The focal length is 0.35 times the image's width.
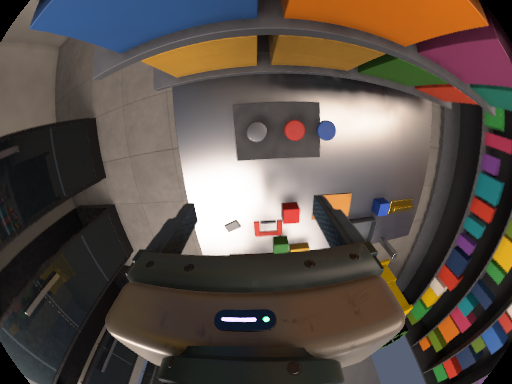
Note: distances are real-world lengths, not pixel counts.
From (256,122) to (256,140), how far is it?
47 millimetres

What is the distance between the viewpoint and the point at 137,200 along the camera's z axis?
1426 mm

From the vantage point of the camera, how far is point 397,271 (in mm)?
1869

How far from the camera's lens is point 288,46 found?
0.22 meters

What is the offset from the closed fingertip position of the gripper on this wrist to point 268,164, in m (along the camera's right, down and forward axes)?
(0.038, -0.096, 0.353)

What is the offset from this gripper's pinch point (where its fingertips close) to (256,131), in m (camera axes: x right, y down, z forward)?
(0.003, -0.170, 0.276)

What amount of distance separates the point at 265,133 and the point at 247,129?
1.86 inches

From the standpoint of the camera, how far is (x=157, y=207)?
1451 mm

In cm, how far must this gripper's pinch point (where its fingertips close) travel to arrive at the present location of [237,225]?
43.6

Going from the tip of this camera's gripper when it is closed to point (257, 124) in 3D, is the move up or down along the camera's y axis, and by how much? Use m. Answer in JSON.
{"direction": "up", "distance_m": 0.187}

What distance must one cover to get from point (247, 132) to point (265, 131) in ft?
0.15

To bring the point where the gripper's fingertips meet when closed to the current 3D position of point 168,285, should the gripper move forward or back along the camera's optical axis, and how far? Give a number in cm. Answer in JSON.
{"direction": "back", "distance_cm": 10.5}

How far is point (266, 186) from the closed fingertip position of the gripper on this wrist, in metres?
0.38

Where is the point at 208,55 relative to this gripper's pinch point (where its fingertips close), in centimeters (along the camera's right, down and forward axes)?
(-7.9, -24.8, 7.2)

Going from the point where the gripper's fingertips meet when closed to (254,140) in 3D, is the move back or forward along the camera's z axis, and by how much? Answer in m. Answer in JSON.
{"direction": "forward", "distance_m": 0.285}

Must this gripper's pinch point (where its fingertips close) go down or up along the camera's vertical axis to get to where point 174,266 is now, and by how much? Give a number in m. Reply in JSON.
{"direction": "down", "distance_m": 0.017}

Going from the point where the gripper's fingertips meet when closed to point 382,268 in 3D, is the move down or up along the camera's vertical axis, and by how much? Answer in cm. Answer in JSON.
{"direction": "down", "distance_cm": 2.4}

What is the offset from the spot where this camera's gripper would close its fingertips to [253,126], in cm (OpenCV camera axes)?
(-0.5, -18.3, 27.1)

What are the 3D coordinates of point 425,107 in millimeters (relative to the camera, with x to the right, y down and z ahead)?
(661, -330, 413)

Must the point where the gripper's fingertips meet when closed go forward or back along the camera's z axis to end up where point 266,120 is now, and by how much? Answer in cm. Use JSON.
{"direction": "forward", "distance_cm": 29.1}
